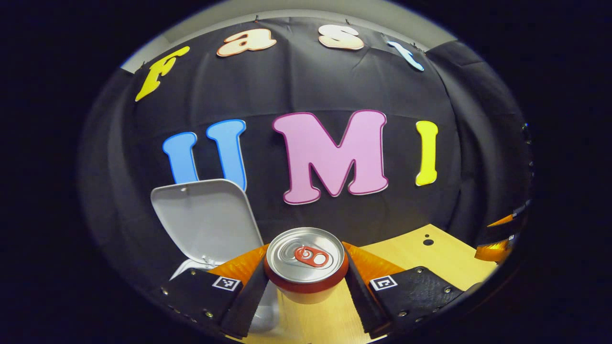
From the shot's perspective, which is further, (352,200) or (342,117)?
(352,200)

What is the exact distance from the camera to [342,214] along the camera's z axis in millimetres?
511

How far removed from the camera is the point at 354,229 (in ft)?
1.781

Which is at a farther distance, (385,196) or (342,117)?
(385,196)

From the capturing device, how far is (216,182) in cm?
18.7

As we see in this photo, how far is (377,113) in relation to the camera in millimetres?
420

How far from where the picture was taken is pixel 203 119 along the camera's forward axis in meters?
0.383

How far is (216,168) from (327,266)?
0.459 metres

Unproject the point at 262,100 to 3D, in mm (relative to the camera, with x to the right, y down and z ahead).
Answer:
(-133, -264, 405)

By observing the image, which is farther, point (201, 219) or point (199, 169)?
point (199, 169)

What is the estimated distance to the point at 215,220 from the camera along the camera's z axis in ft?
0.662

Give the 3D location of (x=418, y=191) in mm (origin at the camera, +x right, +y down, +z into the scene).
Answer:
(456, 69, 501)

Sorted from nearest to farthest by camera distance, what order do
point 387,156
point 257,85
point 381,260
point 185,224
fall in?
point 381,260 → point 185,224 → point 257,85 → point 387,156

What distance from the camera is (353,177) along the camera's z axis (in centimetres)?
46.8

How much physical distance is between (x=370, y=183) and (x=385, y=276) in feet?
1.456

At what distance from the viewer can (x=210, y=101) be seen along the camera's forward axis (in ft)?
1.227

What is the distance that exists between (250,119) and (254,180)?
21.7 cm

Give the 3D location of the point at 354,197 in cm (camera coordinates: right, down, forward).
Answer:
(16.0, 7.9, 49.0)

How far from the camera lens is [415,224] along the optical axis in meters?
0.560

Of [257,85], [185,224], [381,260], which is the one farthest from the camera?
[257,85]

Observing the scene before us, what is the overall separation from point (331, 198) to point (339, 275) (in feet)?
1.311

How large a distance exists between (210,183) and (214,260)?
7.43 inches

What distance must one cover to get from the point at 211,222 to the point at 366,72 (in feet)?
2.135
